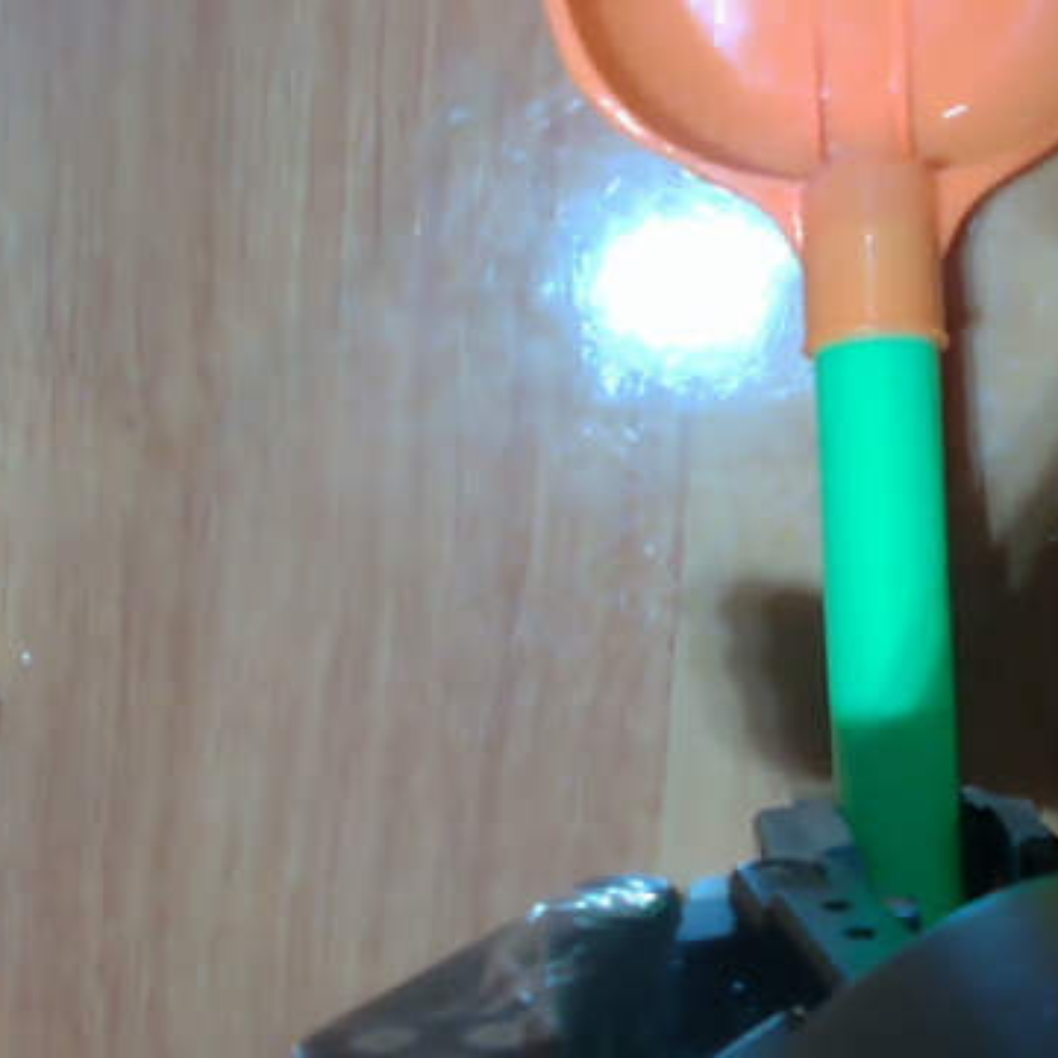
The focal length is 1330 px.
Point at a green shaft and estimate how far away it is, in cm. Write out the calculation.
Pixel: (883, 401)
Opposite edges: (825, 633), (952, 627)
Size in the image = √((952 − 825)² + (633 − 627)²) = 127 px
Real size ≈ 1.7 cm
Depth = focal length × real size / size in the image = 1330 × 1.7 / 127 = 17.8 cm
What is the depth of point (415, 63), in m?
0.25
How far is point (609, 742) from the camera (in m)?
0.27
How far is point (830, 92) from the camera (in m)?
0.20
